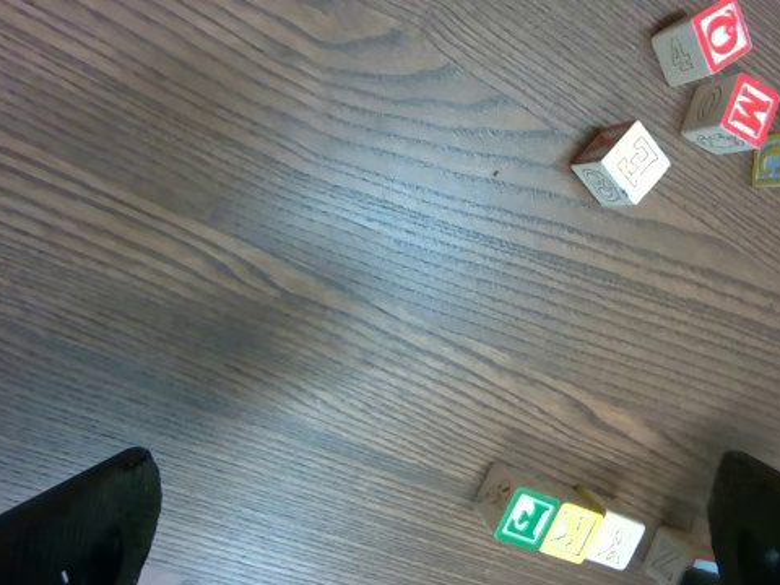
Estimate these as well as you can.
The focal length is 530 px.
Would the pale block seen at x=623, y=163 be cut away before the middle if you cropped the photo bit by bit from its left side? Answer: no
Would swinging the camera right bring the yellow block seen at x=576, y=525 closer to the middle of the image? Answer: yes
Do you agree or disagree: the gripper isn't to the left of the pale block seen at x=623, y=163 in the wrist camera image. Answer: disagree
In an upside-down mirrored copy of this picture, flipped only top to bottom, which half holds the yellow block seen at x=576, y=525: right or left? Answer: right
